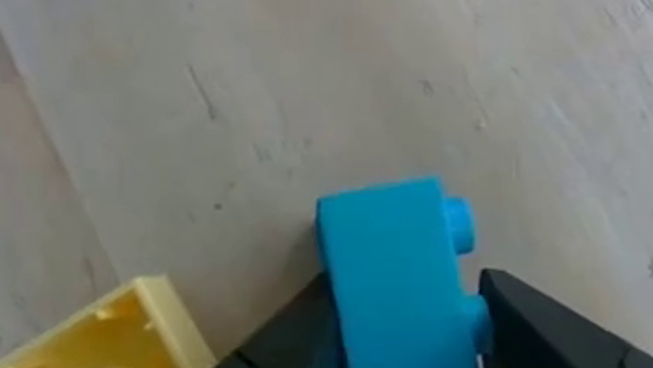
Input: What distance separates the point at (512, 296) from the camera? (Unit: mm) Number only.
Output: 90
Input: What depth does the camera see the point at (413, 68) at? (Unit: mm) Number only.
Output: 127
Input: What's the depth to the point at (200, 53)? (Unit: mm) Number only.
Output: 128
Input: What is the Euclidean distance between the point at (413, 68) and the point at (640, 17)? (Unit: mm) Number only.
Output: 52
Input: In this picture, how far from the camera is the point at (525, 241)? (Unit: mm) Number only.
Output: 122
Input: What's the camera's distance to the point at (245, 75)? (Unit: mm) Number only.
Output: 127
